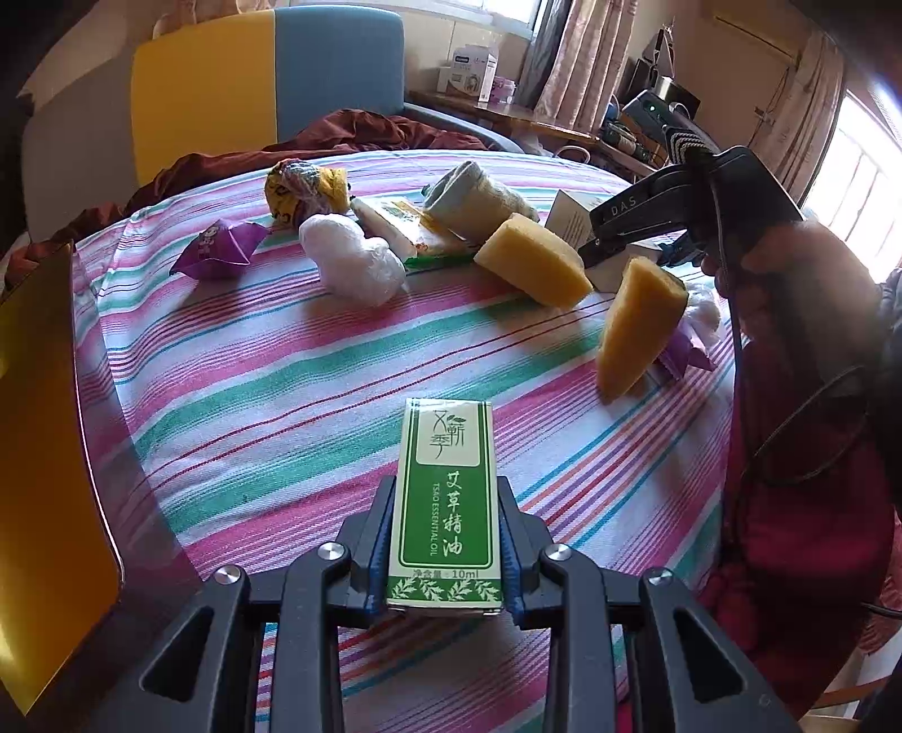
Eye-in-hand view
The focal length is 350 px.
Operator: checking depth order, the purple snack pouch or the small green essential-oil box nearer the camera?
Robot: The small green essential-oil box.
Operator: What distance separates the small green essential-oil box at (444, 501) from the purple snack pouch at (220, 251)? In cm, please.
Robot: About 18.6 cm.
Operator: Is the breadth of the small green essential-oil box smaller than 6.3 cm?
Robot: Yep.
Operator: I want to know how far the striped tablecloth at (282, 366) is from the white plastic wad at (353, 260). In cm, please.
Robot: About 6.8 cm.
